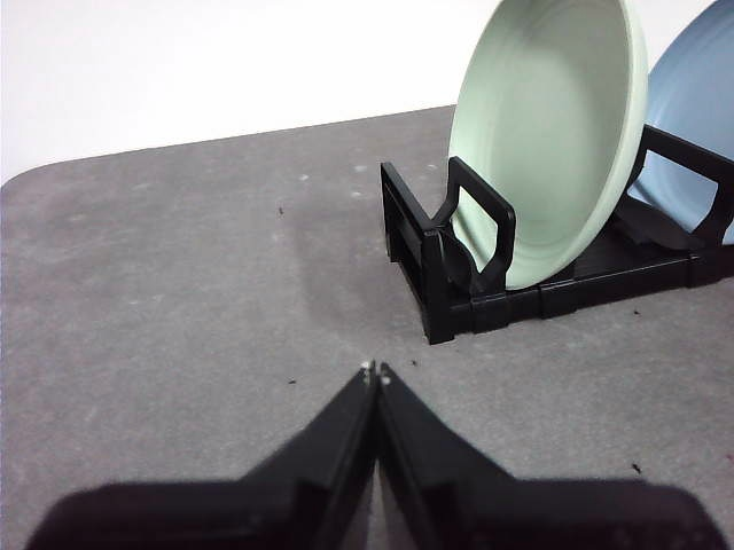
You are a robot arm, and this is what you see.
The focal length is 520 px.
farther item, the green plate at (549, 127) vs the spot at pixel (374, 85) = the spot at pixel (374, 85)
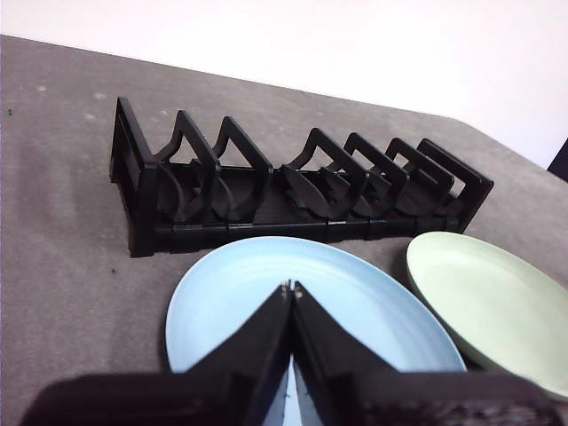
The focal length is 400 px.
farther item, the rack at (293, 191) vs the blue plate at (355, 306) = the rack
